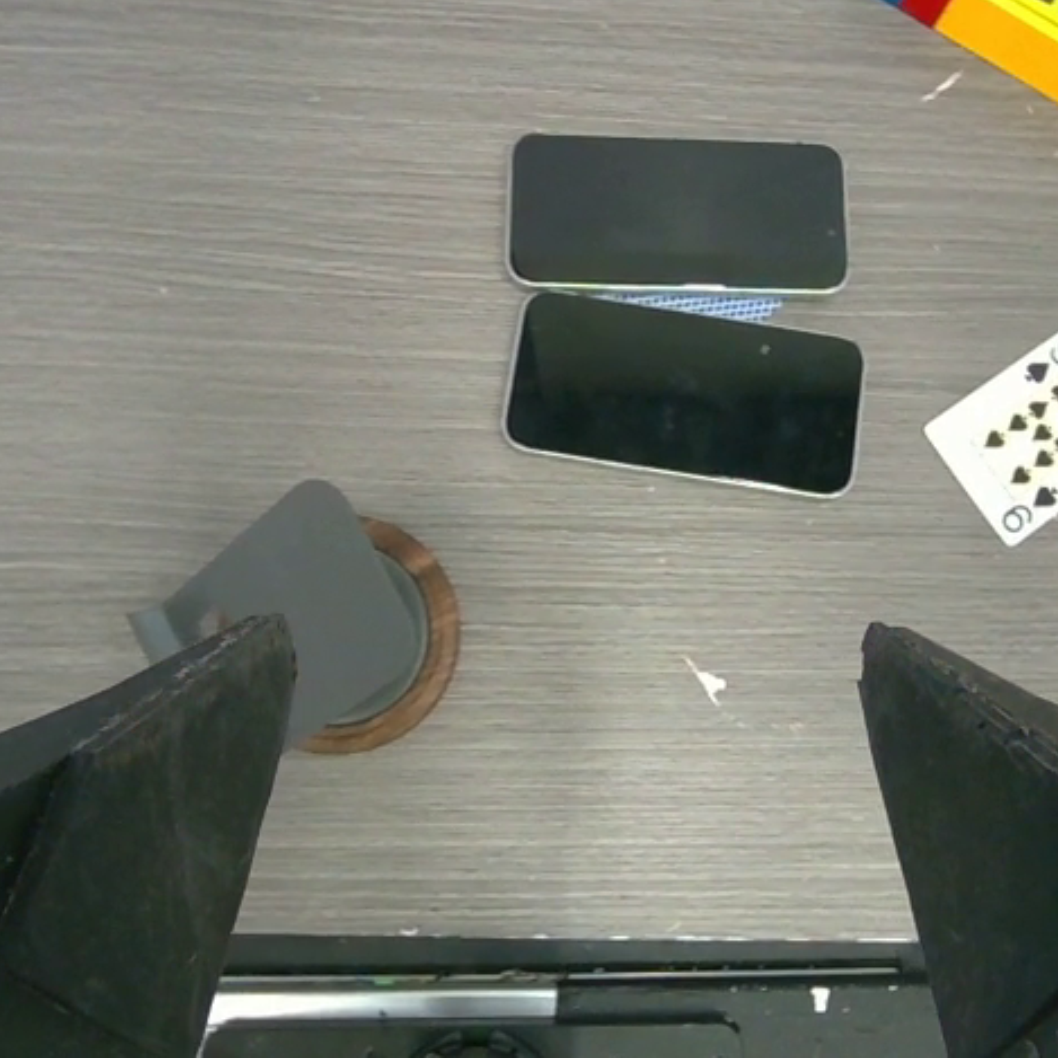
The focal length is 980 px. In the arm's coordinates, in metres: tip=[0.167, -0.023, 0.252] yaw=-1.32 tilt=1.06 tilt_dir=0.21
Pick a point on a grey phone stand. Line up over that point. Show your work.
Grey phone stand: at (321, 567)
Where the gripper would land: (534, 677)
Gap right in the picture ≈ -0.069 m
Gap up in the picture ≈ 0.031 m
Picture right, in the arm's axes = (cos(yaw), sin(yaw)) = (cos(-1.32), sin(-1.32)) = (0.248, -0.969)
Picture up, in the arm's axes = (-sin(yaw), cos(yaw)) = (0.969, 0.248)
Move = gap right * picture right + gap up * picture up = -0.069 * (0.248, -0.969) + 0.031 * (0.969, 0.248) = (0.013, 0.075) m
Target = tip + move = (0.167, -0.023) + (0.013, 0.075) = (0.180, 0.052) m
Length of the move = sqrt(0.013^2 + 0.075^2) = 0.076 m
Lined up to begin with (within 0.02 m)? 0.076 >= 0.02, so no
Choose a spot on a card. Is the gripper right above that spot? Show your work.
Card: at (1045, 431)
Where the gripper would land: (534, 677)
Gap right in the picture ≈ 0.220 m
Gap up in the picture ≈ 0.105 m
Picture right, in the arm's axes = (cos(yaw), sin(yaw)) = (cos(-1.32), sin(-1.32)) = (0.248, -0.969)
Picture up, in the arm's axes = (-sin(yaw), cos(yaw)) = (0.969, 0.248)
Move = gap right * picture right + gap up * picture up = 0.220 * (0.248, -0.969) + 0.105 * (0.969, 0.248) = (0.156, -0.187) m
Target = tip + move = (0.167, -0.023) + (0.156, -0.187) = (0.323, -0.210) m
Length of the move = sqrt(0.156^2 + (-0.187)^2) = 0.244 m
Lined up (within 0.02 m)? 0.244 >= 0.02, so no
